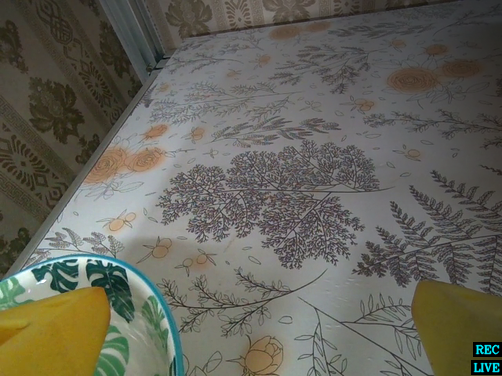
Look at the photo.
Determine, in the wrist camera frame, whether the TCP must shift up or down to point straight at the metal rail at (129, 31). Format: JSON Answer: {"result": "up"}
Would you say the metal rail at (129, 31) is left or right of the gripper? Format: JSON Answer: {"result": "left"}
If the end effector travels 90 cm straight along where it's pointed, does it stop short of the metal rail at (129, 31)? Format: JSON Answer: {"result": false}
